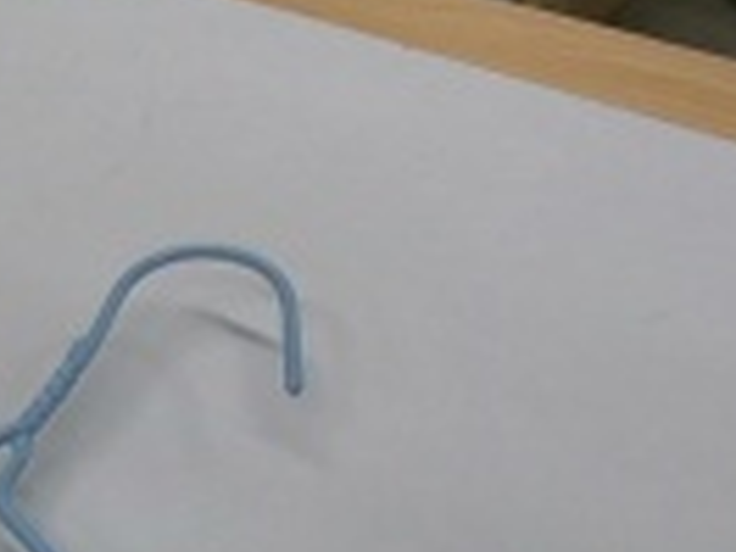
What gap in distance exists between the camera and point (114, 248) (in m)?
0.360

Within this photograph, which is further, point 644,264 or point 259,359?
point 644,264

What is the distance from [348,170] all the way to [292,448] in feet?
0.419

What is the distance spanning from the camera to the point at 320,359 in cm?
32.6

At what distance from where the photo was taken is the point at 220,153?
1.328 feet

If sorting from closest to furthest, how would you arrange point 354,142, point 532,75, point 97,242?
point 97,242 < point 354,142 < point 532,75

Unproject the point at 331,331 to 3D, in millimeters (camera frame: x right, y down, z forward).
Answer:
(-11, 15, 336)

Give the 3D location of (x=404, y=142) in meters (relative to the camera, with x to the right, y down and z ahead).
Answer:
(0.010, -0.043, 0.417)

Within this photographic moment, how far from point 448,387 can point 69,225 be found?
128 mm

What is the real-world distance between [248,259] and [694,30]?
150.4cm

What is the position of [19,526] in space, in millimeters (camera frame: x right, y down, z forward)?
(-79, 57, 266)

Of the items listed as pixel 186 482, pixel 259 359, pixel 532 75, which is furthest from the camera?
pixel 532 75

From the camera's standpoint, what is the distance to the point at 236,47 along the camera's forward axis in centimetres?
46.4

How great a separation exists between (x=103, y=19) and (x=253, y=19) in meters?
0.059

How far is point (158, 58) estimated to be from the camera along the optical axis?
1.489 feet

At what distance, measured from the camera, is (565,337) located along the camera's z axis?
1.121 ft

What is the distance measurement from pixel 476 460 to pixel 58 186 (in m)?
0.166

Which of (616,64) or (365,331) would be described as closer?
(365,331)

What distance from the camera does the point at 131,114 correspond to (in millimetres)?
422

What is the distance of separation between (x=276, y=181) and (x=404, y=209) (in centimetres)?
4.1

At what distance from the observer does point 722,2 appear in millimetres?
1827

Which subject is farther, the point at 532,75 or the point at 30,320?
the point at 532,75

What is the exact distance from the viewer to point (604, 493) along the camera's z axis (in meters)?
0.296
